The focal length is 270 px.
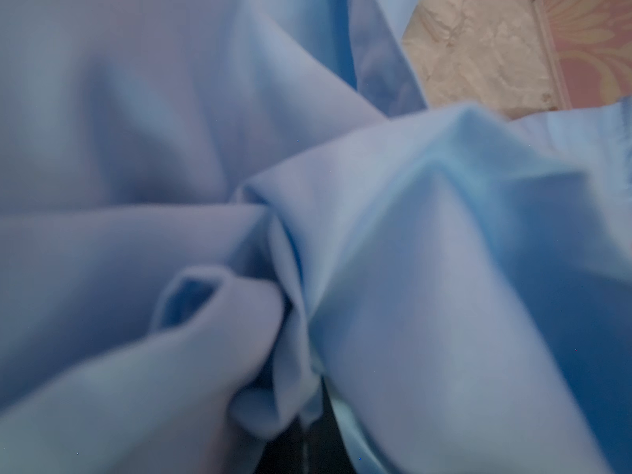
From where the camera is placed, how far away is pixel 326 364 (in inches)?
3.21

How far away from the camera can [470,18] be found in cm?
12.6

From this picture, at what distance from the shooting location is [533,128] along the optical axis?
0.132 metres

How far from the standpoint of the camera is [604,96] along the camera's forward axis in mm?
172

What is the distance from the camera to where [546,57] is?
0.134m

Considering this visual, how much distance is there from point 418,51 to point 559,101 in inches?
3.05

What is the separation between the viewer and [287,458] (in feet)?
0.162

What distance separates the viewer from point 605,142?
13.8 centimetres

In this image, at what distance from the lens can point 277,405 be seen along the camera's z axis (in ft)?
0.240

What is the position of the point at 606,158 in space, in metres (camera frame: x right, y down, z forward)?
(0.141, -0.036, 0.136)

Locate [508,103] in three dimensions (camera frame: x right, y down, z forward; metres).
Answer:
(0.091, -0.060, 0.131)

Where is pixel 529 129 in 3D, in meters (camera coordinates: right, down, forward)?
(0.101, -0.048, 0.132)

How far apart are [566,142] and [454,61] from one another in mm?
66

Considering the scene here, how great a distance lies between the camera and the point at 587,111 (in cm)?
13.8
